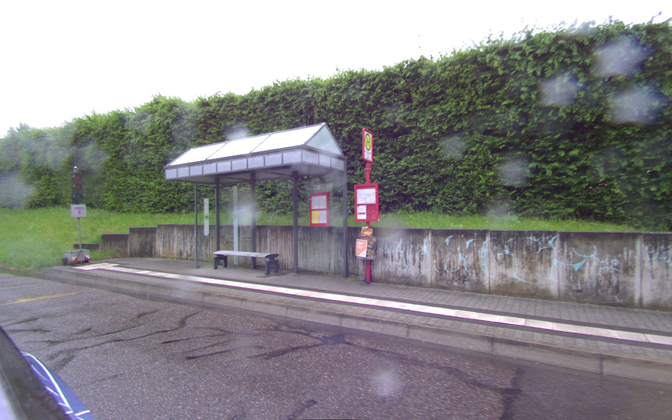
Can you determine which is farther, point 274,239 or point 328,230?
point 274,239

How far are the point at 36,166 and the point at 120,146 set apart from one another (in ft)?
25.8

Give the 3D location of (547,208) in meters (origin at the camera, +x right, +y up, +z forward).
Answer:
(4.54, 0.00, 7.32)

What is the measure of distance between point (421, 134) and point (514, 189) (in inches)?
96.3

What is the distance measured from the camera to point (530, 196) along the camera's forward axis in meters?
7.63

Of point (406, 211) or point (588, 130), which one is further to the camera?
point (406, 211)

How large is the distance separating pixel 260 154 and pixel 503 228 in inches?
190

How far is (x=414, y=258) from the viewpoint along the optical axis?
664 cm

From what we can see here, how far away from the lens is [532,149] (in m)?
7.88

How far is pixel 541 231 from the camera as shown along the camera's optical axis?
557 centimetres

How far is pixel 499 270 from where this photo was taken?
5.83 m

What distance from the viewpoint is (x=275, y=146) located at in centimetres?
677

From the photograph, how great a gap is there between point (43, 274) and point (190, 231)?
13.7 ft

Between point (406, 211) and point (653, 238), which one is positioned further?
point (406, 211)

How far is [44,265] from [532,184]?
13237 millimetres

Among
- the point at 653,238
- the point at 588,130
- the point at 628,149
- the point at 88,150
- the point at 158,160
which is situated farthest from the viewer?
the point at 88,150

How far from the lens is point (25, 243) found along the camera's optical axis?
1312 centimetres

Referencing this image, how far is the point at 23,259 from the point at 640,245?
15766 millimetres

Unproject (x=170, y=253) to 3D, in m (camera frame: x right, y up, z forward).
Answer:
(-5.20, -1.42, 11.31)

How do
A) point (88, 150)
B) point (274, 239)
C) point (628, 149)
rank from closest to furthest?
1. point (628, 149)
2. point (274, 239)
3. point (88, 150)

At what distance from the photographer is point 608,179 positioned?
7.01 metres

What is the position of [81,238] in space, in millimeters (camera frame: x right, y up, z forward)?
(-9058, -1057, 12668)

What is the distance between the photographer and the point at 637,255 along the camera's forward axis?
4.97m
